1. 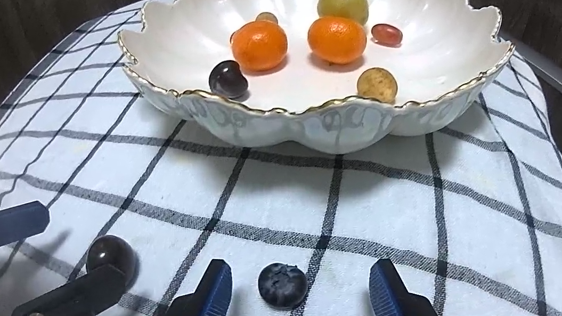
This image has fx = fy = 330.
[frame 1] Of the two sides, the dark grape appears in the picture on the left.
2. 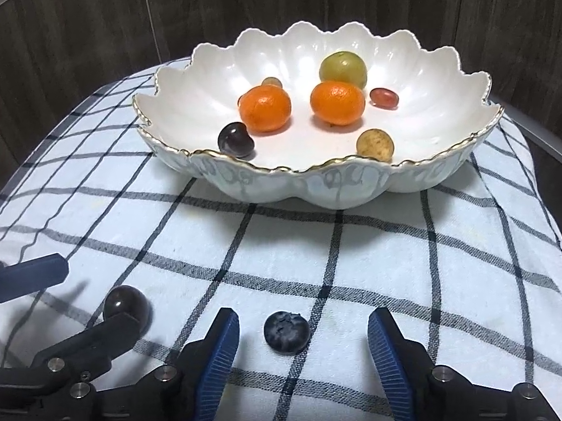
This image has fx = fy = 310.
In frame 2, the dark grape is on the left.
